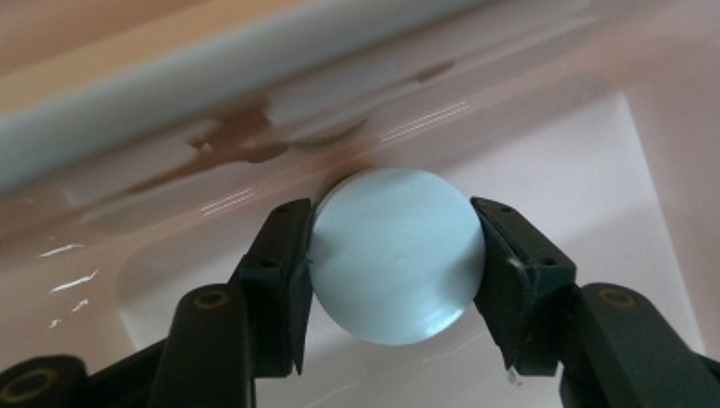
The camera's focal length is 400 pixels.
Operator: How far does the camera sit from point (514, 48)? Report lengths in centimetres. Number only.
Robot: 14.2
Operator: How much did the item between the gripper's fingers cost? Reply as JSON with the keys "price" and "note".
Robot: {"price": null, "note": "The photo doesn't show what it cost."}
Operator: does the camera sit more than 4 centimeters from point (205, 302)
Return a boolean.
Robot: true
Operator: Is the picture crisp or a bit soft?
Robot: A bit soft and grainy
Operator: Which of the pale blue round disc located at (395, 258) and point (61, 37) is the camera farther from?
Robot: point (61, 37)
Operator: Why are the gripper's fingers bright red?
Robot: They aren't red; they're black.
